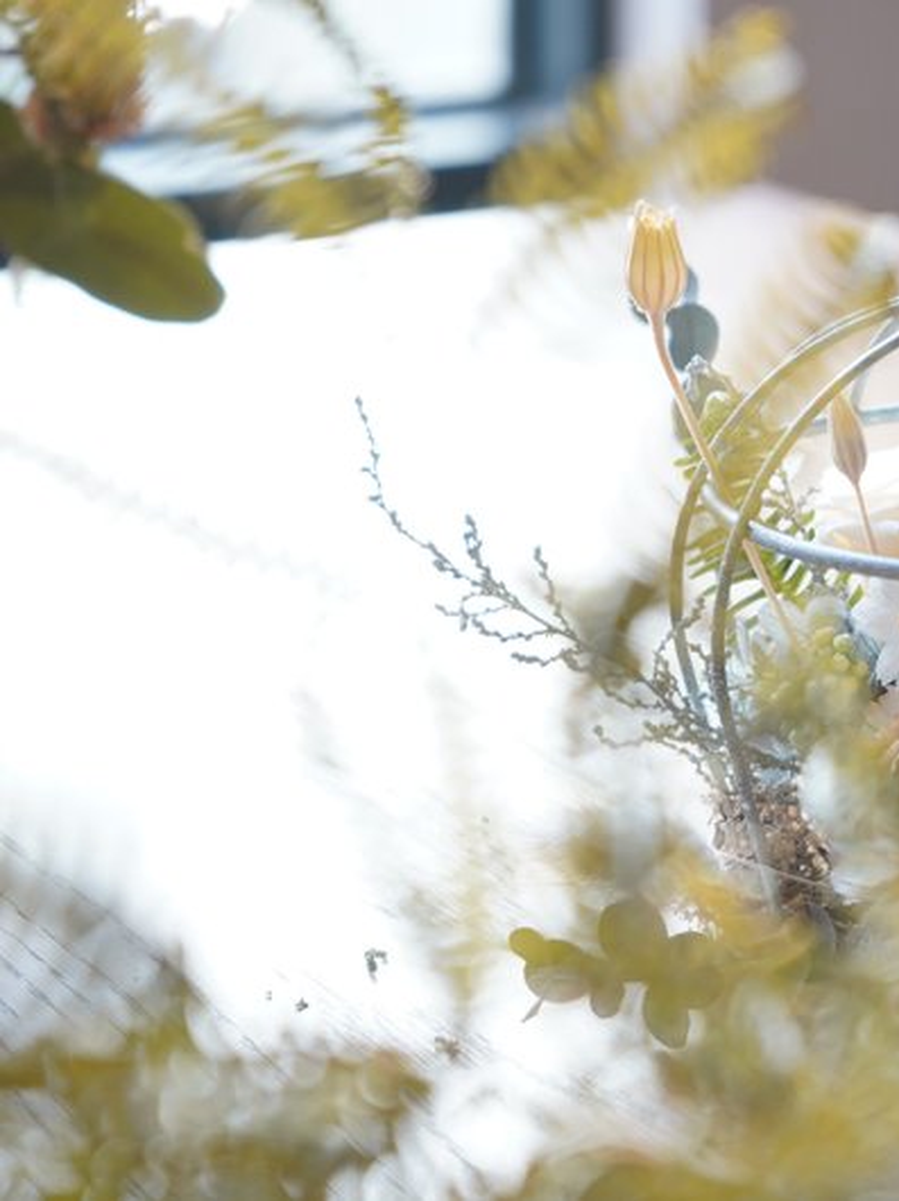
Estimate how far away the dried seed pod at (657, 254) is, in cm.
100.7
